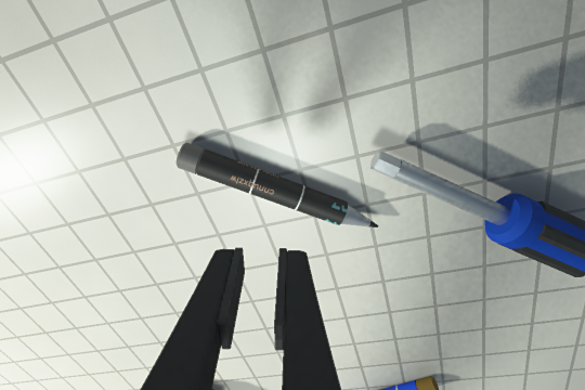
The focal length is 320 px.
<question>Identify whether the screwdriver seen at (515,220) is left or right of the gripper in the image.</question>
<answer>Right.</answer>
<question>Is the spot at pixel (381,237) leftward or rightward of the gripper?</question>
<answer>Right.</answer>
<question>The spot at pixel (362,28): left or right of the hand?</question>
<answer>Right.</answer>
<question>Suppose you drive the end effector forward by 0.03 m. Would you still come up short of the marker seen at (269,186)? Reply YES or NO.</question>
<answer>YES.</answer>
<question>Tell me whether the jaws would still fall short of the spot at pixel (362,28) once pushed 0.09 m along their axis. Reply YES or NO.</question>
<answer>NO.</answer>
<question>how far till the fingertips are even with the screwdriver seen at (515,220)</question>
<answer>Roughly 0.036 m.</answer>
